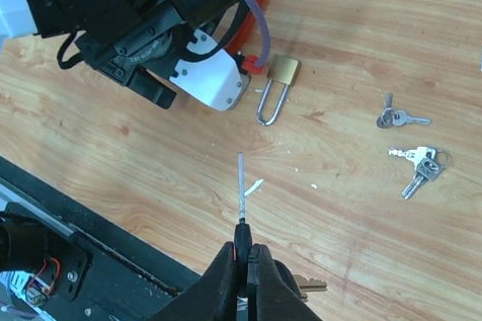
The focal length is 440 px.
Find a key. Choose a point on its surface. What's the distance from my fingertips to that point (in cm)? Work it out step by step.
Where the fingertips would meet: at (248, 254), depth ≈ 14.9 cm
Key: at (428, 168), depth ≈ 37.5 cm
Ahead = object depth - fingertip depth = 37.5 - 14.9 = 22.6 cm
Right of the fingertips ≈ 14.7 cm
Down from the fingertips ≈ -4.4 cm
Total distance = √(ahead² + right² + down²) = √(22.6² + 14.7² + (-4.4)²) = 27.3 cm
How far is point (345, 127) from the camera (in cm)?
42.2
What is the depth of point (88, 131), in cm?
59.6
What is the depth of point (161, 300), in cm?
50.7
